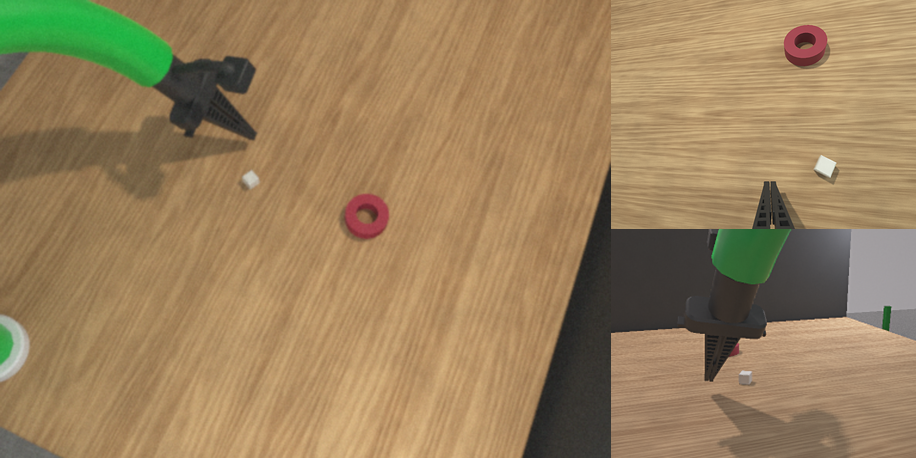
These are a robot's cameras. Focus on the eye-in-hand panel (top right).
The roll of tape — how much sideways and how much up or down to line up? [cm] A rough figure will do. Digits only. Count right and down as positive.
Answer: (+6, -18)
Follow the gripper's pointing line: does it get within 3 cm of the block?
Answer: no
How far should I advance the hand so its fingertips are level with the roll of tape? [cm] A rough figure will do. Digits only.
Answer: 12
